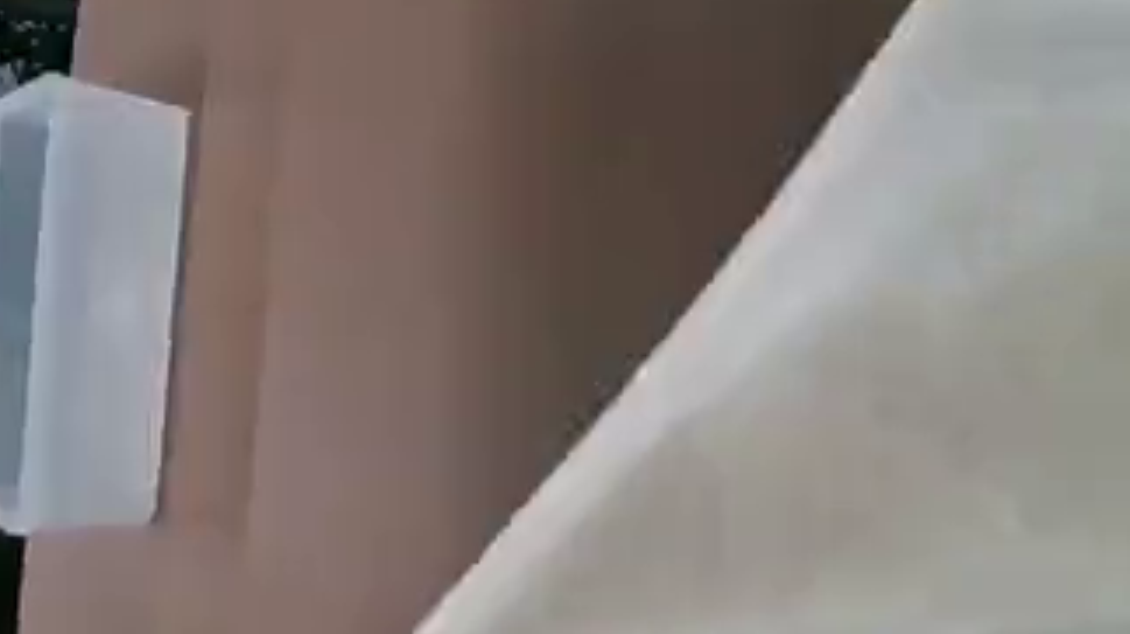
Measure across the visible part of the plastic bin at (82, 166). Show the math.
True size ≈ 29.9 cm
Edges: (51, 526), (88, 86)
Apparent size = √((88 - 51)² + (526 - 86)²) = 442 px
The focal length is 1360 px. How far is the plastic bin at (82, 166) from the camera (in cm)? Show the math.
Distance = focal length × true size / apparent size = 1360 × 29.9 / 442 = 92.0 cm
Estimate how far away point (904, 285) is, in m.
0.167
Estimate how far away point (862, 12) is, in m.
0.415
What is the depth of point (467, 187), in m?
0.615
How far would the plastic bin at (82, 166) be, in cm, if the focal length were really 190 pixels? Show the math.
Distance = focal length × true size / apparent size = 190 × 29.9 / 442 = 12.9 cm
